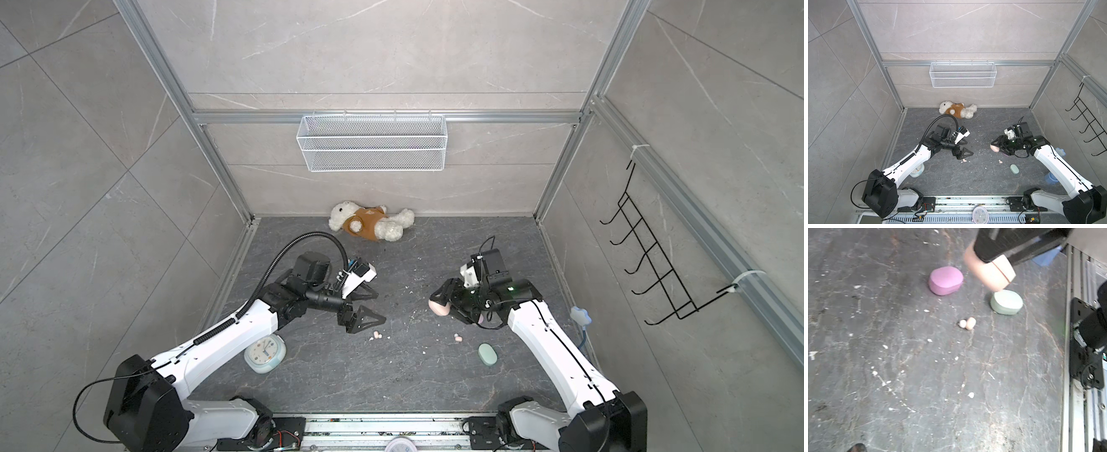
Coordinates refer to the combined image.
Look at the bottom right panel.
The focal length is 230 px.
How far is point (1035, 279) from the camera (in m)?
0.529
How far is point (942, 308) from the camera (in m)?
0.385
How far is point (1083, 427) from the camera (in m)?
0.376
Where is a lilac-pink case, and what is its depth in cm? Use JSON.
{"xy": [945, 279], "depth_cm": 38.5}
